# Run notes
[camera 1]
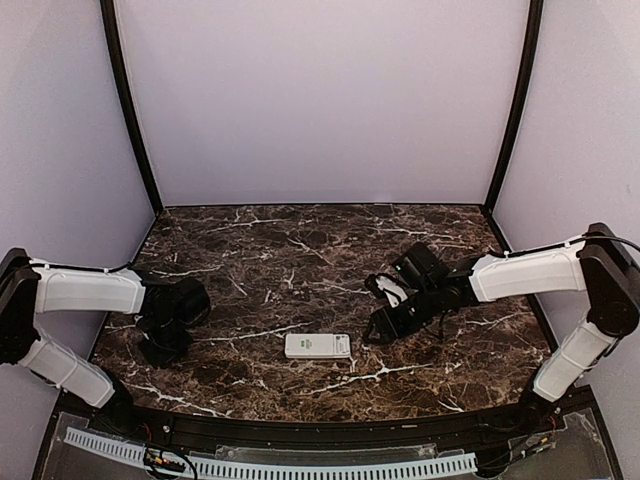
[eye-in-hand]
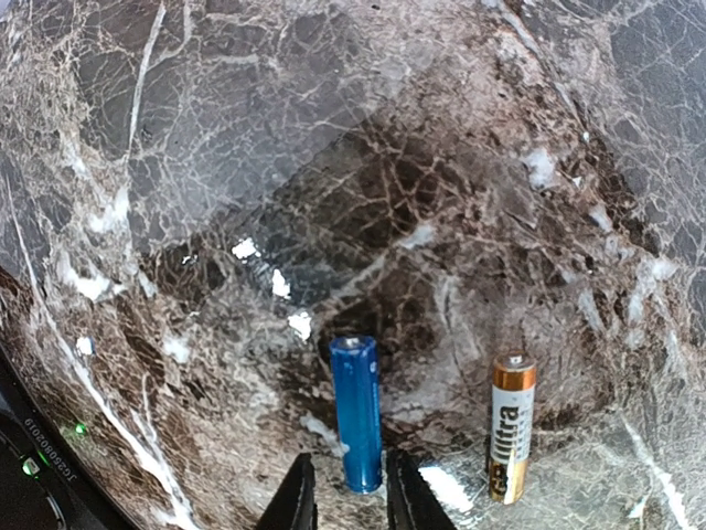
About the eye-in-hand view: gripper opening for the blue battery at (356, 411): 0.4 in
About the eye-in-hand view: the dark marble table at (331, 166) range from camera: 3.2 in
